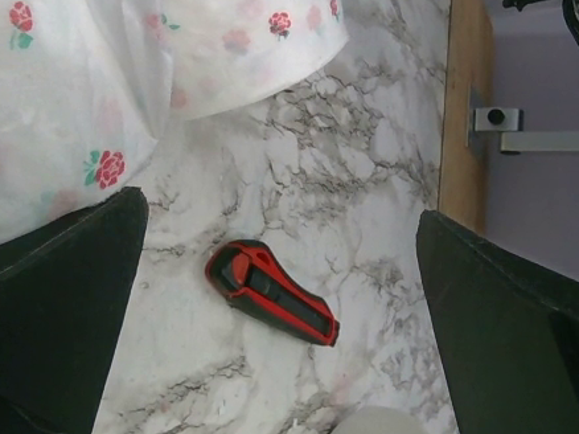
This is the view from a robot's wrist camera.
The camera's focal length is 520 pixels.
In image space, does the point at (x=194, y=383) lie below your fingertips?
Yep.
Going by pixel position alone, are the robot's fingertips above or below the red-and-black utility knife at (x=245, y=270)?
Above.
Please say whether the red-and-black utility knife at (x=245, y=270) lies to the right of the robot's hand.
nope
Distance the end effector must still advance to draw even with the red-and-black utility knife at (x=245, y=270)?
Approximately 0.063 meters.
